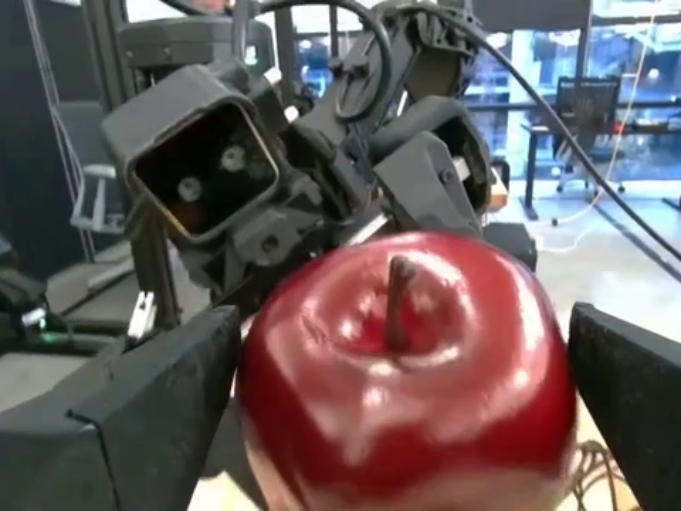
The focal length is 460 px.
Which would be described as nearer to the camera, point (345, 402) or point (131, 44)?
point (345, 402)

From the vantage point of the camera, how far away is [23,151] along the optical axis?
2.508 metres

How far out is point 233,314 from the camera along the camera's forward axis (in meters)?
0.106

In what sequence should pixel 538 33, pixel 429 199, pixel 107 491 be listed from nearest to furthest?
pixel 107 491 < pixel 429 199 < pixel 538 33

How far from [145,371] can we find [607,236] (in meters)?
3.798

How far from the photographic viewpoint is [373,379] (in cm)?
8.2

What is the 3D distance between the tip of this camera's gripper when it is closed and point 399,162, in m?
0.071

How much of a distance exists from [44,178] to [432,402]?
3.068 metres

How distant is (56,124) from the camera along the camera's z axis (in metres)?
2.617

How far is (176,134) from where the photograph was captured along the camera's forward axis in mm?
152

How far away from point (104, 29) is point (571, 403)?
54.5 centimetres

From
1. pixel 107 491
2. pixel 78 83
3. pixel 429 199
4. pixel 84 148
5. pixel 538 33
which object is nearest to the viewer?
pixel 107 491

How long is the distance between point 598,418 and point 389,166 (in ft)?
0.327

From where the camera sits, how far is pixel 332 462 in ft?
0.255

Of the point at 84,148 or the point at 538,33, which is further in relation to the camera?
the point at 538,33

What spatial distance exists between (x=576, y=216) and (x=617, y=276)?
46.79 inches

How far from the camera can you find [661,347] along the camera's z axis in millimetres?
78

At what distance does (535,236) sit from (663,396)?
3.620 m

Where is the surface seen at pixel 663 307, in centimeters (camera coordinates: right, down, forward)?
(169.2, 27.2, 230.4)

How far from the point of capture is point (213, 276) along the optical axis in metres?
0.175

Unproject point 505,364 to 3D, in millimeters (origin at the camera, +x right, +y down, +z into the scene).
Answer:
(30, 20, 81)

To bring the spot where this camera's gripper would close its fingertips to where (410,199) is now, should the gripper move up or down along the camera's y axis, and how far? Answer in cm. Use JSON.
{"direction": "up", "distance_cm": 3.7}

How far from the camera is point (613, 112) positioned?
3256 millimetres

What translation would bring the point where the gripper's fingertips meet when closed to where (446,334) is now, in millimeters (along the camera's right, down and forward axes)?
(3, -3, -23)

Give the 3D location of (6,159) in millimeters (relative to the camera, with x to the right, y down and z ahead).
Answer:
(-1698, -489, 2439)

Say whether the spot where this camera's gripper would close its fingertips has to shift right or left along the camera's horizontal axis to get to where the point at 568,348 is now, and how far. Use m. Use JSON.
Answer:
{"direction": "right", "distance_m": 0.034}
